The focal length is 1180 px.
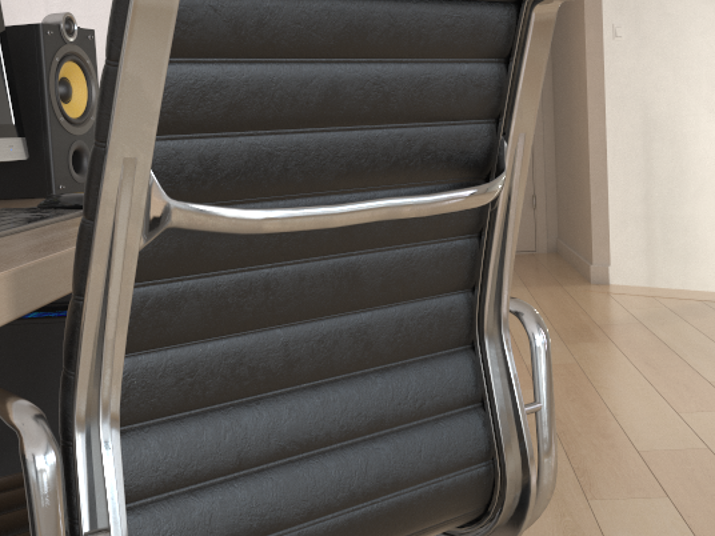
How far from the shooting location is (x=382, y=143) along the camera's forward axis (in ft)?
3.34

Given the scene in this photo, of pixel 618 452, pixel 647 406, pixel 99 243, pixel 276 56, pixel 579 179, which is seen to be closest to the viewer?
pixel 99 243

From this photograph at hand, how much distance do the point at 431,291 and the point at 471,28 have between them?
0.83ft

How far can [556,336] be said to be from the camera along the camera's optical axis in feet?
15.2

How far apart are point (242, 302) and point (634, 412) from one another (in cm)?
261

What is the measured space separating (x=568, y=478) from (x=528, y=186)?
4.88m

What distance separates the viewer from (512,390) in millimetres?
1180

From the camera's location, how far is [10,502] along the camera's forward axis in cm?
126

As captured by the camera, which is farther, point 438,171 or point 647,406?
point 647,406

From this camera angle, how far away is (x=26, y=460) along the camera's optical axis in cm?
84

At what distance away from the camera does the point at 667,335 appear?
455 centimetres

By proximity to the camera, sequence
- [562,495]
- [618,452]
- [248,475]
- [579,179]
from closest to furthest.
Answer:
1. [248,475]
2. [562,495]
3. [618,452]
4. [579,179]

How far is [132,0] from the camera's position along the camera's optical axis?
0.79 metres

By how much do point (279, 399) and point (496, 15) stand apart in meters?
0.39

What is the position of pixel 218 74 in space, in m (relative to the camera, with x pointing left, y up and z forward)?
(0.10, 0.14, 0.88)

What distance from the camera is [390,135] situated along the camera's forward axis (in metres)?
1.02

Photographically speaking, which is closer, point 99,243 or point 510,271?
point 99,243

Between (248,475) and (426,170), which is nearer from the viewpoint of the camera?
(248,475)

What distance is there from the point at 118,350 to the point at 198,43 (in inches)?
9.2

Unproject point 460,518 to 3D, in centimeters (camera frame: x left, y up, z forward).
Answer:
(-10, -25, 120)

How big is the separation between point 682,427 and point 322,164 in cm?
246

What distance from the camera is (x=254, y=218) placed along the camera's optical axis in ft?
2.88

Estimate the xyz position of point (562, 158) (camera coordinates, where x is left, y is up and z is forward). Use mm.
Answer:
(-1240, 667, 7144)
